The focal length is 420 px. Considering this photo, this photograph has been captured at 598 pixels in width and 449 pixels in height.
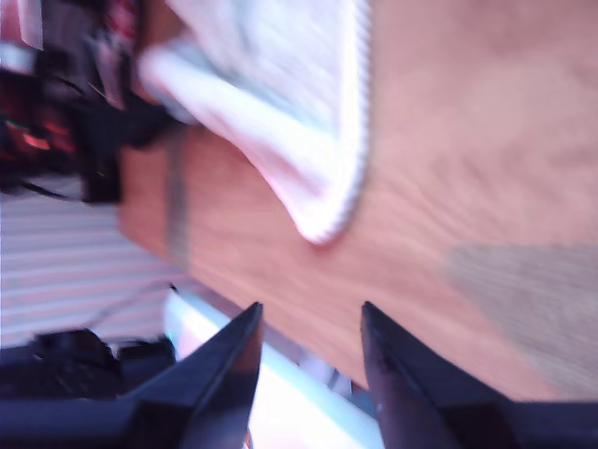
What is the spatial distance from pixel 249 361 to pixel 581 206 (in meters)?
0.090

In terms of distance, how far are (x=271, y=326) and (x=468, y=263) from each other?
16.4 centimetres

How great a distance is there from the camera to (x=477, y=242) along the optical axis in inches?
5.05

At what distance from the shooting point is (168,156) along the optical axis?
49.4cm

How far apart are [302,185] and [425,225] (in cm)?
8.1

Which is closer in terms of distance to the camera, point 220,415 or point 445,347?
point 220,415

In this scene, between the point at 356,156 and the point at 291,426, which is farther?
the point at 291,426

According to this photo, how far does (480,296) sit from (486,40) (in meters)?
0.075

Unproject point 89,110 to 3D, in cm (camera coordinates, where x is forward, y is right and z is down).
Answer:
(36.0, -18.3, -9.8)

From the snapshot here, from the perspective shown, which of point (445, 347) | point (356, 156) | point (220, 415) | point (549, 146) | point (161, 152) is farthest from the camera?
point (161, 152)

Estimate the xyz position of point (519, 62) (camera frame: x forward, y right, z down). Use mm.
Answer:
(115, 58, -44)

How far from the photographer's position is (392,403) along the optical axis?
99 millimetres

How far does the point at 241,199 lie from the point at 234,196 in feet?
0.044

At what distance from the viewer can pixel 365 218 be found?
6.90 inches

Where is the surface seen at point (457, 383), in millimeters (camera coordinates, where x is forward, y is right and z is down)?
(84, 30, 31)

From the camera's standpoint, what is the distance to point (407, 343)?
0.101m

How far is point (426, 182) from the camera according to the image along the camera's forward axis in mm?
145

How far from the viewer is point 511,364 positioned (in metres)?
0.121

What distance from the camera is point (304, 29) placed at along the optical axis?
0.198 meters

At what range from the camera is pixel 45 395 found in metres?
0.402

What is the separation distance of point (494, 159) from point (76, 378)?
17.82 inches

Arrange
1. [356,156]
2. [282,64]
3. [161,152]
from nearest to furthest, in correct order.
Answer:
[356,156] → [282,64] → [161,152]
